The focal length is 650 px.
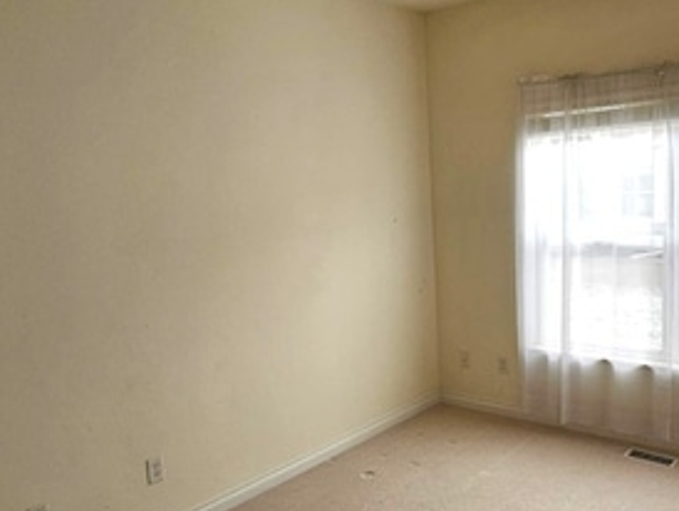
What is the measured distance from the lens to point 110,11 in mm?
2757

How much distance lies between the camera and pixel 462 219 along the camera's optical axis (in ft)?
13.4

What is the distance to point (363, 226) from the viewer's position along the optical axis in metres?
3.79

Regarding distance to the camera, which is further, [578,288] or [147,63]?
[578,288]

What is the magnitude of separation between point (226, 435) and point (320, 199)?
130cm

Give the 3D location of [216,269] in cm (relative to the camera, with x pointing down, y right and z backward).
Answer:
(7, -54, -311)

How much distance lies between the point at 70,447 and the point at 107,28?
1.64 m

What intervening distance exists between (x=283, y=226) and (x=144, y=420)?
113cm

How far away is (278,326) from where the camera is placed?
3383 mm

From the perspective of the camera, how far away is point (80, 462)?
268cm

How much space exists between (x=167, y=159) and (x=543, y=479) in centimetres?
233

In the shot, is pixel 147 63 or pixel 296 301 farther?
pixel 296 301

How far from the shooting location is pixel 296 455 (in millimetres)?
3471

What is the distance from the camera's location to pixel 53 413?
2607 mm

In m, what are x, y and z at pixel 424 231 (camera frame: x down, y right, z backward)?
(-0.14, 0.58, -4.20)

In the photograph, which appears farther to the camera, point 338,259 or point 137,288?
point 338,259

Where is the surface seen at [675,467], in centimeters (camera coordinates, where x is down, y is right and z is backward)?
(109, 173, -308)

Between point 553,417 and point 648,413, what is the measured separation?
1.91 feet

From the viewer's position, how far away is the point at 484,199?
13.0 ft

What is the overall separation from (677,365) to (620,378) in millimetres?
339

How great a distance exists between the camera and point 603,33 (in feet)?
11.0
